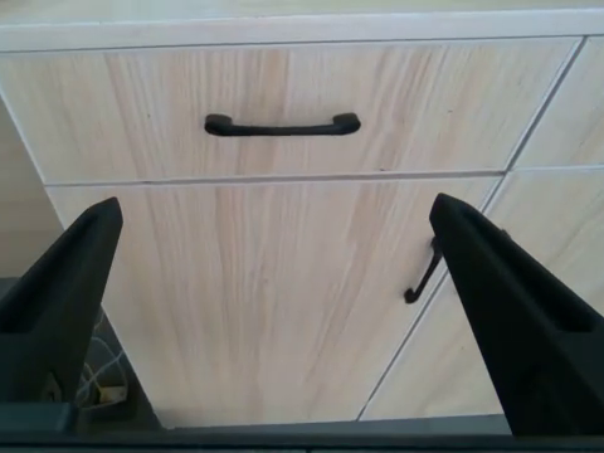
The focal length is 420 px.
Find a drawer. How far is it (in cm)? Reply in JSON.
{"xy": [112, 108], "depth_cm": 32.2}
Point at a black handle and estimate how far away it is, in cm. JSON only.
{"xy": [220, 126], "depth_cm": 33.4}
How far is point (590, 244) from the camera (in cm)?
54.3
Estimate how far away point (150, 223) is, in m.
0.43
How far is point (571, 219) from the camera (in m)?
0.49
